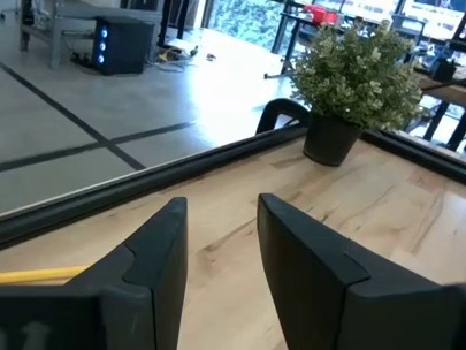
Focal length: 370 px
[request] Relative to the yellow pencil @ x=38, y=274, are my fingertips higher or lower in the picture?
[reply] higher
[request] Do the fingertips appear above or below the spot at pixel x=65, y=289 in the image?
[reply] above
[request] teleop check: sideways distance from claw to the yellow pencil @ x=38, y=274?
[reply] left: 12.4 centimetres
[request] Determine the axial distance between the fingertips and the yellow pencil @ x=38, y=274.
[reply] 13.7 centimetres
